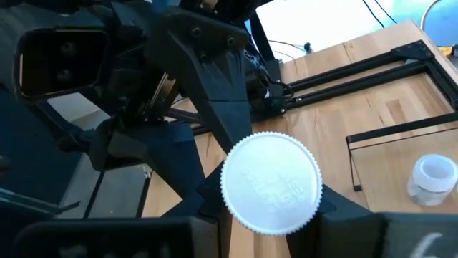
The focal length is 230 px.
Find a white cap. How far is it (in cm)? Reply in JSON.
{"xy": [270, 175], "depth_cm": 6.4}
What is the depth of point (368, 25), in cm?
178.4
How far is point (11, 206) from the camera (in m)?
1.730
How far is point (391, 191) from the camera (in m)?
0.272
